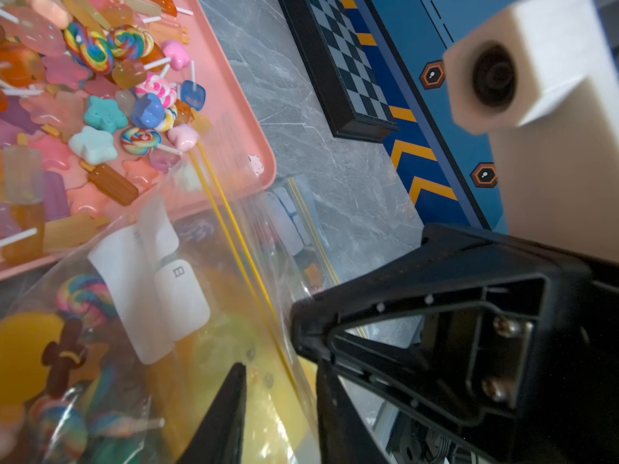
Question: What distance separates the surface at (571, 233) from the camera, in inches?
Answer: 4.1 inches

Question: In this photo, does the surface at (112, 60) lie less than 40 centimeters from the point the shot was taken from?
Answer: yes

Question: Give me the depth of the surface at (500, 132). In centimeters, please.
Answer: 11.0 centimeters

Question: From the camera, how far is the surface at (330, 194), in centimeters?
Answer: 32.6 centimeters

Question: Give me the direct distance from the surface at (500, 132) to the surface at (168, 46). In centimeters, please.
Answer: 24.4 centimeters

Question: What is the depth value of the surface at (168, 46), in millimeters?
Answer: 208 millimeters

